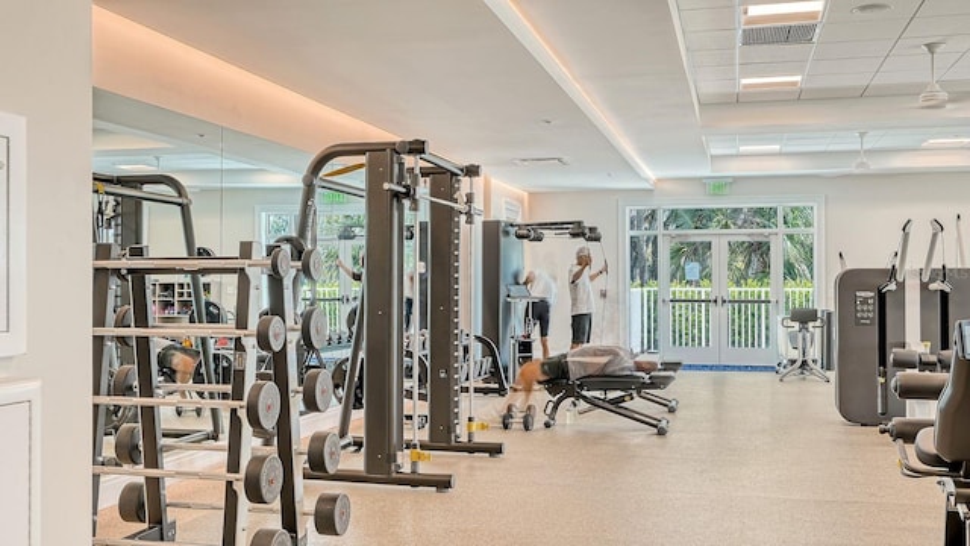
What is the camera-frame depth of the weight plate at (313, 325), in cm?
336.3
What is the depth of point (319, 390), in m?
3.369
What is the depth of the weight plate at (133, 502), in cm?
348.6
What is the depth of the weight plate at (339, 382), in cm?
611.3
